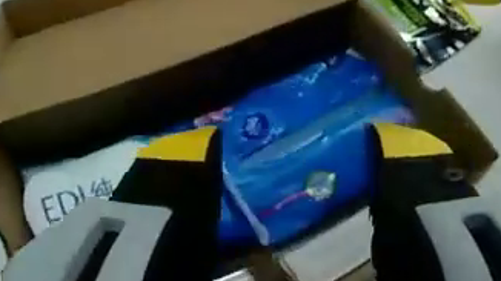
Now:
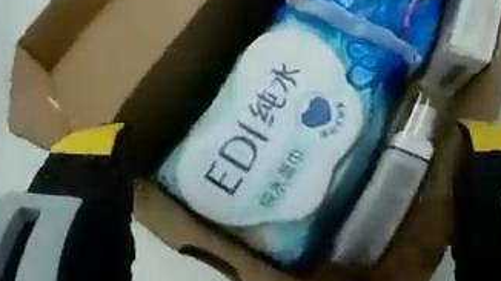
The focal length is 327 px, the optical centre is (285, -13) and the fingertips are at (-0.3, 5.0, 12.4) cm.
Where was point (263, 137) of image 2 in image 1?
[87, 208]
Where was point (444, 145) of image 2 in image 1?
out of view
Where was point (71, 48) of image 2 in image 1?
[39, 33]
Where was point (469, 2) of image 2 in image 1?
[334, 236]
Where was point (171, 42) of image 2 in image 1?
[83, 95]
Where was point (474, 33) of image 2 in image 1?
[318, 262]
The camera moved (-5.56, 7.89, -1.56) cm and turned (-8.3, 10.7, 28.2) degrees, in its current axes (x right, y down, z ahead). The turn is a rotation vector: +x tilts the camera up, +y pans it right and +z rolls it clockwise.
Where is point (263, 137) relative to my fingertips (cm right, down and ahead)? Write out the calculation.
Match in image 1: (87, 208)
Lens distortion: too large to triangulate
Depth ≈ 14.5 cm
Right of the camera ≈ -1.1 cm
Down from the camera ≈ 7.2 cm
Offset = (right, down, depth) - fingertips = (-1.1, 7.2, 14.5) - (-0.3, 5.0, 12.4) = (-0.8, 2.2, 2.1) cm
Between the fingers? no
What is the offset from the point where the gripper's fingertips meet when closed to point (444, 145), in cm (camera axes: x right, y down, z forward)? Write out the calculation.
Match in image 1: out of view, so can't triangulate
Depth ≈ 15.7 cm
Right of the camera ≈ 9.3 cm
Down from the camera ≈ 9.2 cm
Offset = (right, down, depth) - fingertips = (9.3, 9.2, 15.7) - (-0.3, 5.0, 12.4) = (9.6, 4.2, 3.3) cm
Between the fingers? no
